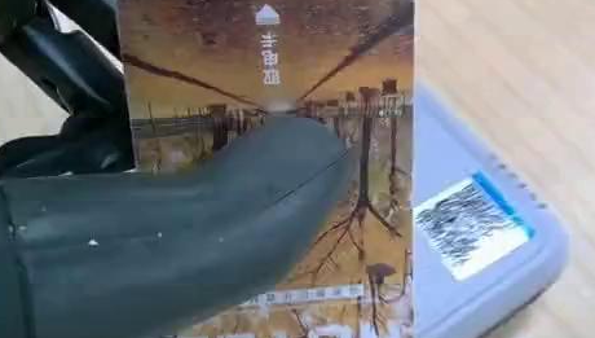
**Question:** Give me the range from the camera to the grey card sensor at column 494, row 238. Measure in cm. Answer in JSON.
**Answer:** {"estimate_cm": 13.8}

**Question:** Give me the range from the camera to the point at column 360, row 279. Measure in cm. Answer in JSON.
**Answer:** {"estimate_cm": 11.5}

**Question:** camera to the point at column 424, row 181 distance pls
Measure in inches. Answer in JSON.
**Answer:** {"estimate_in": 5.7}

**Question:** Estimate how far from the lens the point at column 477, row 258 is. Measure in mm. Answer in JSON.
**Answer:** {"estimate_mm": 135}

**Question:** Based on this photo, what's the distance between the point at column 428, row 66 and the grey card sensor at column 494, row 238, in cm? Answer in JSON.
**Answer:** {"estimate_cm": 8.4}

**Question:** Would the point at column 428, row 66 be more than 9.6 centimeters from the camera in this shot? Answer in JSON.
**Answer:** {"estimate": true}

